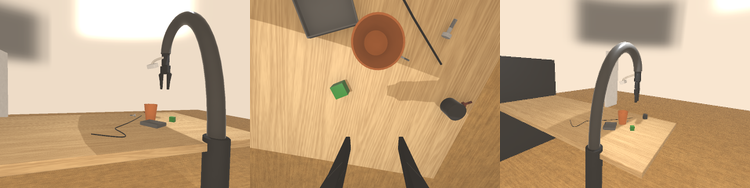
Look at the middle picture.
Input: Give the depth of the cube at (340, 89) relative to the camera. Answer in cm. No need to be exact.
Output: Looks like 30 cm.
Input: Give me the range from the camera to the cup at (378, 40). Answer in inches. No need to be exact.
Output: 11 in or so.
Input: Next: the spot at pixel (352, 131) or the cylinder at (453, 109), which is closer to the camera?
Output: I'd say the cylinder at (453, 109).
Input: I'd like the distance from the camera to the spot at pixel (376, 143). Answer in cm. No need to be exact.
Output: Approximately 39 cm.
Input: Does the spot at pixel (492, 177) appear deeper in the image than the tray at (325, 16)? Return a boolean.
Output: true
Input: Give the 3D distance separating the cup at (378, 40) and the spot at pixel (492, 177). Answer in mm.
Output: Around 1882 mm, point to point.
